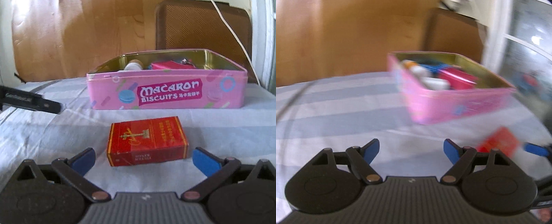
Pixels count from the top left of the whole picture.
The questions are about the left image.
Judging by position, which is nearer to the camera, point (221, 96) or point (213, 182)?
point (213, 182)

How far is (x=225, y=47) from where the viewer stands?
1.526 ft

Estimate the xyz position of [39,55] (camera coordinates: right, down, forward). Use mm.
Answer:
(-451, -258, 576)

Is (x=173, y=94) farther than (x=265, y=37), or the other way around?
(x=265, y=37)

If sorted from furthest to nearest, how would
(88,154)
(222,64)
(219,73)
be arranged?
(222,64)
(219,73)
(88,154)

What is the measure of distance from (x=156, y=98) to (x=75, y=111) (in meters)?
0.16

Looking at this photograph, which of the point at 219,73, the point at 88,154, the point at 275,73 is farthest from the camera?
the point at 275,73

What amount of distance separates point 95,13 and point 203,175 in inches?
22.78

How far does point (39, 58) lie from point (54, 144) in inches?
22.74

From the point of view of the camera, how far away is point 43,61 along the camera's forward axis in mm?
591

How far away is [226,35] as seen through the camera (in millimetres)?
441

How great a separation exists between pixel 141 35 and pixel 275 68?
20.57 inches

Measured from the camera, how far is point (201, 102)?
25.7 cm

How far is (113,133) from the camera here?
0.18 m

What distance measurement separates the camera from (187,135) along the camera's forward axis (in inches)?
8.01

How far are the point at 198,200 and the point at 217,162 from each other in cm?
4.8

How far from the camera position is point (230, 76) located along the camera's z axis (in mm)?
224

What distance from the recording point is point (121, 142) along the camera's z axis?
6.61 inches

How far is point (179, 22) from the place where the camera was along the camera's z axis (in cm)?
44.9

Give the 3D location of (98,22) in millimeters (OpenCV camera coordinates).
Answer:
(-146, -324, 487)

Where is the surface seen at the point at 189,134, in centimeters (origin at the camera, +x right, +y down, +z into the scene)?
(7.1, 3.1, 20.5)

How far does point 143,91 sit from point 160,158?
0.435 ft

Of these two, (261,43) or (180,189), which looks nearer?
(180,189)
